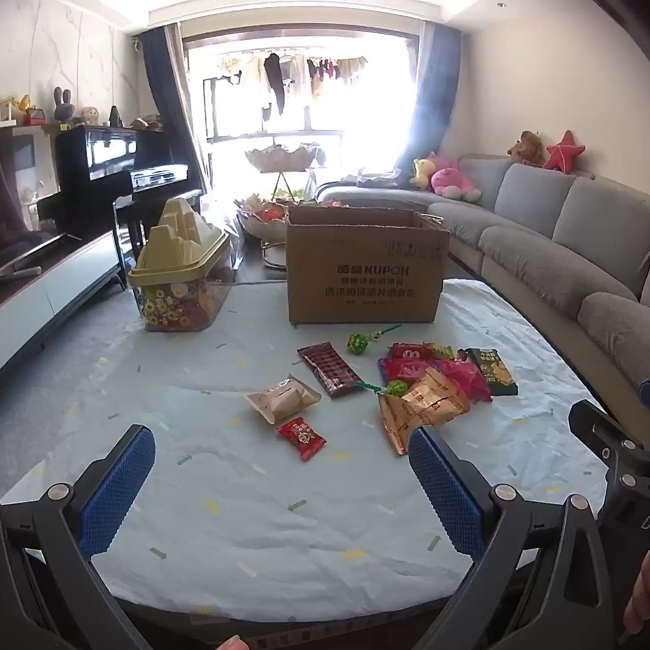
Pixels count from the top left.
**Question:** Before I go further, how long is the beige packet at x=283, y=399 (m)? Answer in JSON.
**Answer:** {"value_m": 0.06}

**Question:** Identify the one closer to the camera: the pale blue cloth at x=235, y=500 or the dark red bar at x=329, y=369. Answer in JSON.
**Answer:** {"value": "pale blue cloth"}

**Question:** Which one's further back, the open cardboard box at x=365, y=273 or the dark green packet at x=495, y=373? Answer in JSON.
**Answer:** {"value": "open cardboard box"}

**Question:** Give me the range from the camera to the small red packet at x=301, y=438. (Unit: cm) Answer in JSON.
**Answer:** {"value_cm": 26}

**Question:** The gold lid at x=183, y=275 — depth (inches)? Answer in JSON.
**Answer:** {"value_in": 16}

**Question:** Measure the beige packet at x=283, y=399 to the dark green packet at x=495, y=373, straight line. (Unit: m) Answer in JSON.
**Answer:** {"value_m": 0.27}

